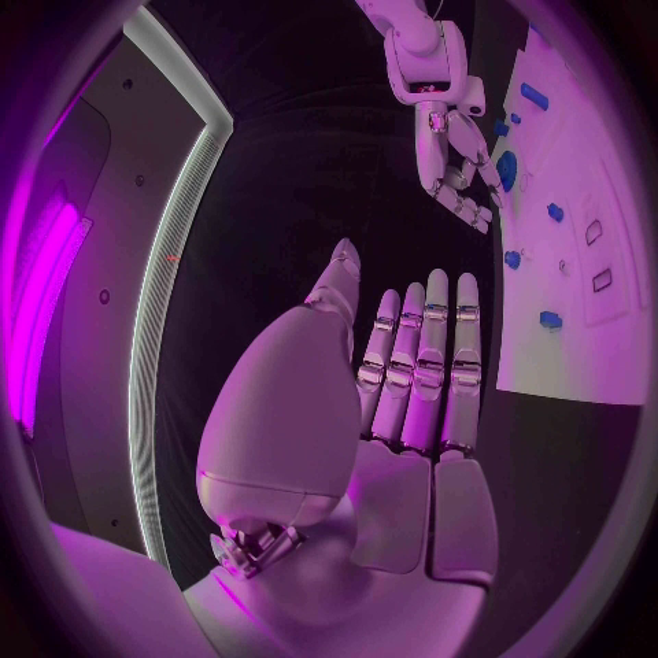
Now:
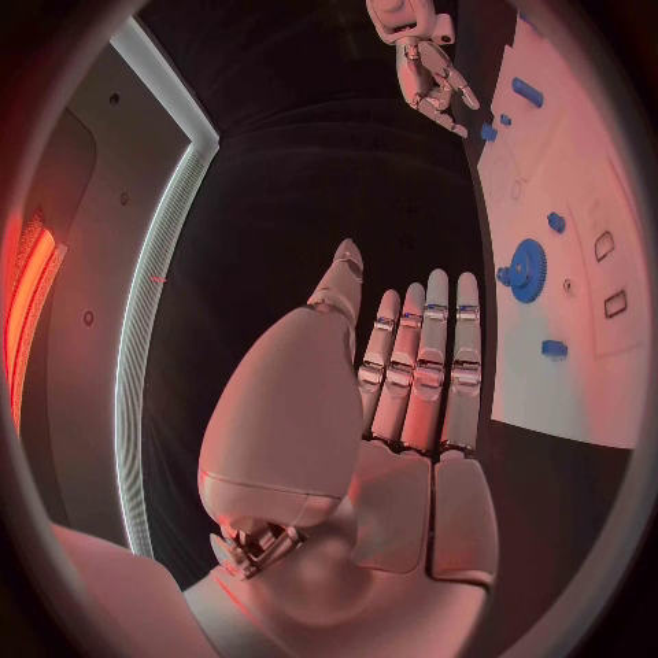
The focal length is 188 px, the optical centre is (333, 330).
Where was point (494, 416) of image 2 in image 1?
[498, 385]
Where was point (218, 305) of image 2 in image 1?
[235, 281]
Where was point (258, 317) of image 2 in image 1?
[275, 293]
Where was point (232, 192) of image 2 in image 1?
[248, 173]
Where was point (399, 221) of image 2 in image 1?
[413, 205]
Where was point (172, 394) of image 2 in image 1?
[186, 369]
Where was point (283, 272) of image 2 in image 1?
[300, 250]
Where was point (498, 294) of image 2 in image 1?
[504, 274]
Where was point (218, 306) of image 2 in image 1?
[235, 283]
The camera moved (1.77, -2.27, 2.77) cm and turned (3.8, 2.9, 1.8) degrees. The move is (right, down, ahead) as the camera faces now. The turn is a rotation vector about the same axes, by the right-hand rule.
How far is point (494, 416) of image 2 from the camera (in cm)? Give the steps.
In image 1: (498, 385)
Lens distortion: too large to triangulate
Estimated depth ≈ 20.0 cm
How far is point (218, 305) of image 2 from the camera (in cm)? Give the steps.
In image 1: (235, 281)
Lens distortion: too large to triangulate
Estimated depth ≈ 76.4 cm
